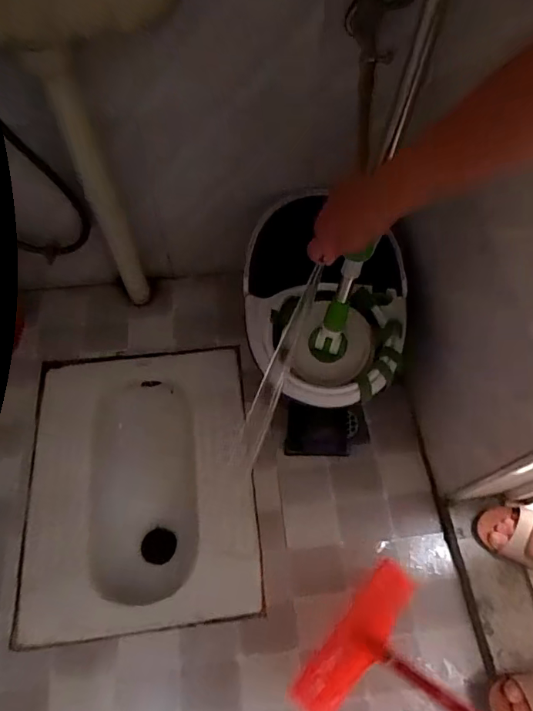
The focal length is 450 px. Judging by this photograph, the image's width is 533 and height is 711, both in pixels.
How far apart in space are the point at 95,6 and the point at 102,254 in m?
0.427

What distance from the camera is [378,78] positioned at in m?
0.651

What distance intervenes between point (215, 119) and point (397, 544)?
34.70 inches

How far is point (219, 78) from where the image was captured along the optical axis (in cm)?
82.1

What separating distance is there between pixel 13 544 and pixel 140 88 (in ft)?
2.823

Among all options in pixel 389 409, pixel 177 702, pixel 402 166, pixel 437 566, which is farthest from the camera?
pixel 389 409

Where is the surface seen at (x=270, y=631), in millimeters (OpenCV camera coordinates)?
(7, 467, 769)

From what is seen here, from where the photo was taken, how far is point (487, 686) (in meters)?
0.719

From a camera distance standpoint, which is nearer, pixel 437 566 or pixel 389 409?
pixel 437 566

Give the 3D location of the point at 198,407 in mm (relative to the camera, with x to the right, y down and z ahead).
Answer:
(-143, 109, 953)

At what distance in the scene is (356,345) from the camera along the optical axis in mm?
776

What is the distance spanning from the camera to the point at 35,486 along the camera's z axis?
88.9cm

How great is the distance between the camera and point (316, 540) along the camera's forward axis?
2.704ft

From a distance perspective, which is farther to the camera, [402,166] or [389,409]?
[389,409]

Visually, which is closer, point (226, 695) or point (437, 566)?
point (226, 695)

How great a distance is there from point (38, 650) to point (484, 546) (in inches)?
29.97

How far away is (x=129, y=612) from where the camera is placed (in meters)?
0.770

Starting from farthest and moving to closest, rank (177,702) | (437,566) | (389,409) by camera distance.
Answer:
(389,409), (437,566), (177,702)

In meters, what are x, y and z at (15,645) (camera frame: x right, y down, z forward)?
(-0.402, 0.464, 0.729)

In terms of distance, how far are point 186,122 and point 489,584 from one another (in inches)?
39.93

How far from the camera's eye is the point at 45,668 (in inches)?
28.57

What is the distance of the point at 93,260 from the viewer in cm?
97.6

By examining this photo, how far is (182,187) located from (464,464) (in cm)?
78.0
